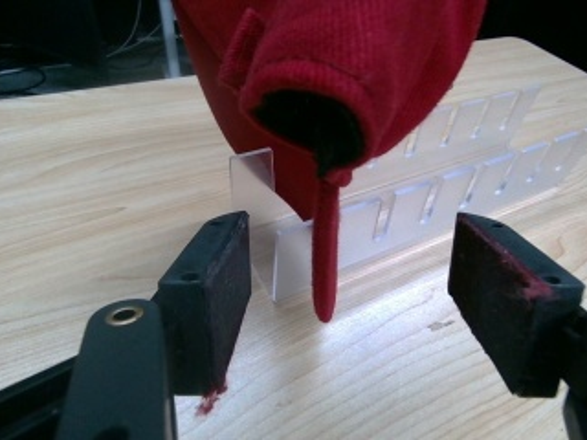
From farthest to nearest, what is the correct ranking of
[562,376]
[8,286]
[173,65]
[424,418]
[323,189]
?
[173,65] > [8,286] > [424,418] > [323,189] > [562,376]

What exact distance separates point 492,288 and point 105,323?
0.07 metres

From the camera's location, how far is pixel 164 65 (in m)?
1.72

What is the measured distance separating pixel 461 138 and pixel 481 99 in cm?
3.6

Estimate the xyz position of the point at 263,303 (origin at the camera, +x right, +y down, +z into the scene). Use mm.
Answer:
(-18, 52, 246)

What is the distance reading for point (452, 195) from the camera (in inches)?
10.25

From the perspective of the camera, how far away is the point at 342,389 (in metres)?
0.21

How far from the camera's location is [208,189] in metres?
0.31

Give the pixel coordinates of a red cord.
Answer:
(323, 248)

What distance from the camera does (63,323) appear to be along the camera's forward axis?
0.23 m

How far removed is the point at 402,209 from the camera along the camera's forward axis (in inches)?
9.54

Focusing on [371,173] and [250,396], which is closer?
[250,396]

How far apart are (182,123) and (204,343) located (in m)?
0.33

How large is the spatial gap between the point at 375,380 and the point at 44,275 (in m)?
0.21

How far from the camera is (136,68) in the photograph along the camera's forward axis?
1684 mm

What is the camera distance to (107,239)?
0.27 metres

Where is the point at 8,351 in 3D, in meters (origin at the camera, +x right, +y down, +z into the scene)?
(-0.150, 0.069, 0.216)

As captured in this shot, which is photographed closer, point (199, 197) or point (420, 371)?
point (420, 371)
